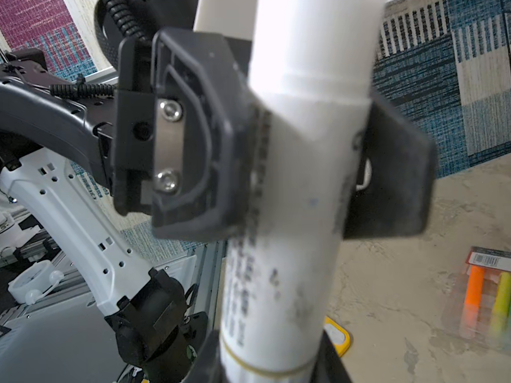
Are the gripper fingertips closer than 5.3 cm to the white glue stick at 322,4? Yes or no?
no
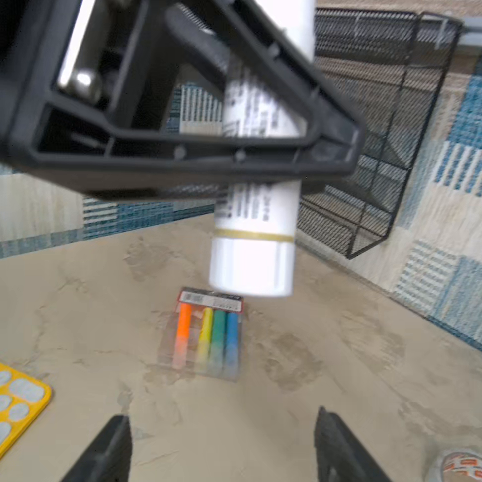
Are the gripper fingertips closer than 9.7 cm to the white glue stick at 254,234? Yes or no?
yes
